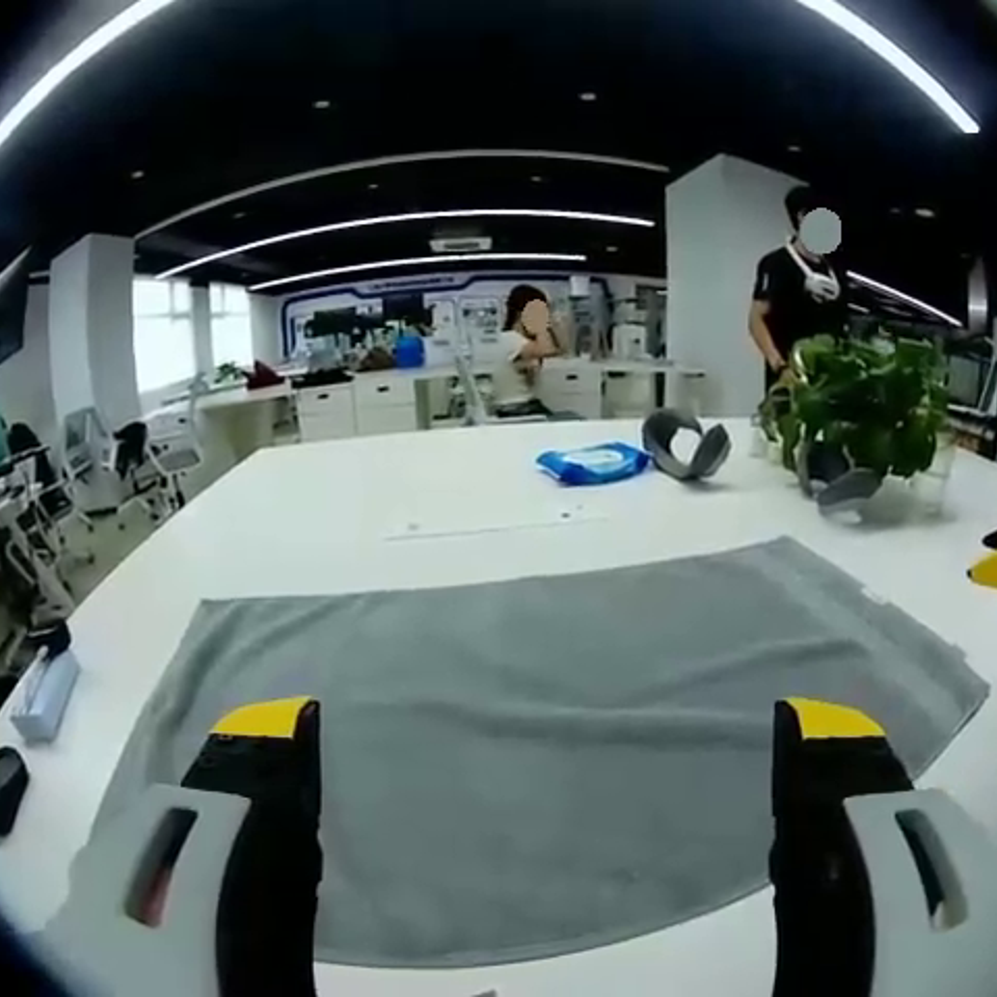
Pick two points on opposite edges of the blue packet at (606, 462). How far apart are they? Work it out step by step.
Actual span ≈ 18.5 cm
Edges: (546, 471), (649, 457)
Span in the image = √((649 - 546)² + (471 - 457)²) = 104 px
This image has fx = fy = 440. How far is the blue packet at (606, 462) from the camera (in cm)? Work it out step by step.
Depth = focal length × actual span / span in the image = 440 × 18.5 / 104 = 78.3 cm
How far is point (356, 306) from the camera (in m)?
5.476
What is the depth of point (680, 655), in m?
0.332
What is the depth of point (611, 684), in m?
0.304
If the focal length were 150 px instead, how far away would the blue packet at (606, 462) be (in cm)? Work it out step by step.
Depth = focal length × actual span / span in the image = 150 × 18.5 / 104 = 26.7 cm
